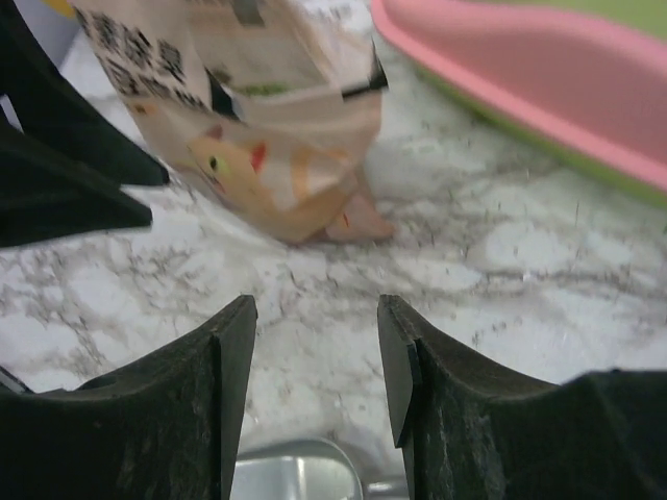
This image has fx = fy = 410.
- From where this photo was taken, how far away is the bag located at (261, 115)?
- Roughly 24.1 centimeters
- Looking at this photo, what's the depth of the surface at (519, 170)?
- Roughly 35.6 centimeters
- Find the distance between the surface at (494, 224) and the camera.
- Roughly 35.2 centimeters
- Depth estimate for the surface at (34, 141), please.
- Roughly 19.0 centimeters
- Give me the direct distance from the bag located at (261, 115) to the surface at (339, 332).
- Roughly 21.0 centimeters
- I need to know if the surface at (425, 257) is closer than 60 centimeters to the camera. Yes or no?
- Yes
